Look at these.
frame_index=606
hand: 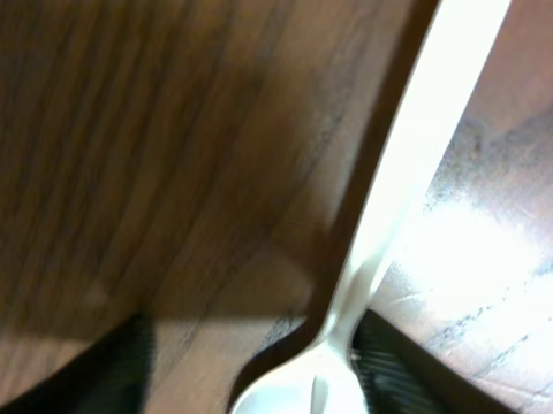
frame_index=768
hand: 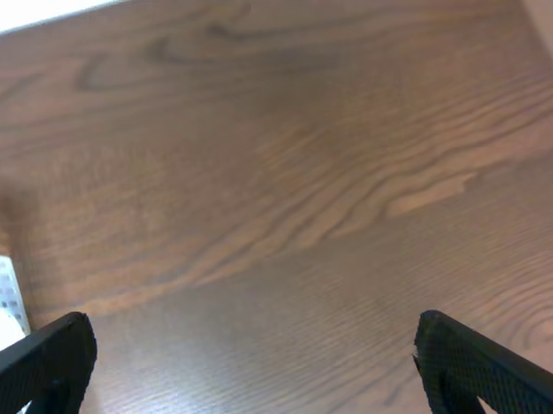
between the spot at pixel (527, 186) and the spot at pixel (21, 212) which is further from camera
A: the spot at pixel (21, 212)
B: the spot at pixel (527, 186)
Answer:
B
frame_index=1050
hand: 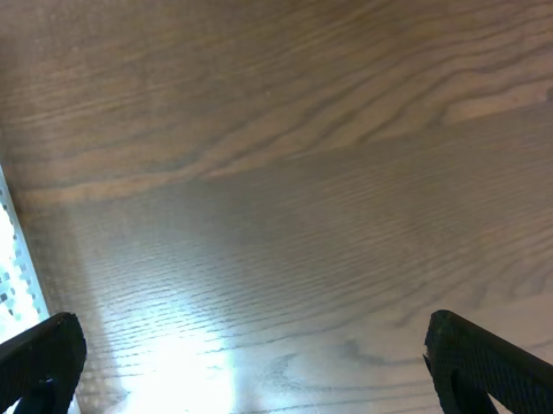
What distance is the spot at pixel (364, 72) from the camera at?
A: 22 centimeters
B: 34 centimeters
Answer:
B
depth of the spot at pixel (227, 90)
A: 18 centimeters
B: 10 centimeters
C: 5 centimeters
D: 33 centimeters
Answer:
D
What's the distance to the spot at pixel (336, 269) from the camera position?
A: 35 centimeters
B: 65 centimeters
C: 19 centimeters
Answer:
A
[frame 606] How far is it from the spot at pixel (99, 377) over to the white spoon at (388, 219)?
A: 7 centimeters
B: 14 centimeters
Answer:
A
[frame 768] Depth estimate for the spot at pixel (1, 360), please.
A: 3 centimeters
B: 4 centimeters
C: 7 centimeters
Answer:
C
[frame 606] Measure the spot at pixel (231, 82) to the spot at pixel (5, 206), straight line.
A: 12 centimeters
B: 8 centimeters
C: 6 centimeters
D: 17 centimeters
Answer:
C
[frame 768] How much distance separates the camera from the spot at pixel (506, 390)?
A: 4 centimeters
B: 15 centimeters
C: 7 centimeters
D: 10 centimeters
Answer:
C
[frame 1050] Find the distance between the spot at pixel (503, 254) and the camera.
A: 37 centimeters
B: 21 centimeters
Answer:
A
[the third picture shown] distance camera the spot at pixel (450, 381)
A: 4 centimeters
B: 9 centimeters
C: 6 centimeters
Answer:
B
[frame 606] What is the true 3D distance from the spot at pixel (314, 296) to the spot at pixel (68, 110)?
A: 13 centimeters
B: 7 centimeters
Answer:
B
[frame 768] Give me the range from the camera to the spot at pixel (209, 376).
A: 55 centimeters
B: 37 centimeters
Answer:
B
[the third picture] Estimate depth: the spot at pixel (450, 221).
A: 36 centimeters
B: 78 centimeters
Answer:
A
